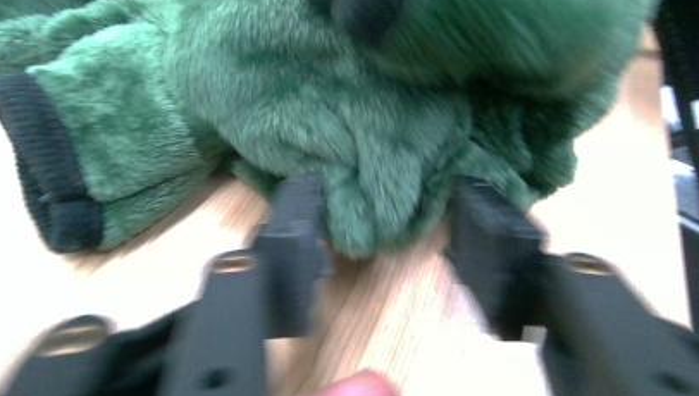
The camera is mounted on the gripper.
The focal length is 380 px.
The z-distance from the camera to the green fleece garment at (345, 102) is 10.7 cm.
The z-distance from the camera to point (352, 207) is 10.6 cm.
The z-distance from the camera to point (431, 90) is 10.0 cm.
The z-distance from the camera to point (42, 267) is 10.9 cm.
The z-distance from the camera to point (236, 284) is 6.4 cm.
The z-distance from the camera to point (238, 288) is 6.4 cm.
The z-distance from the camera to point (532, 235) is 7.5 cm.
The camera depth at point (522, 302) is 7.8 cm.
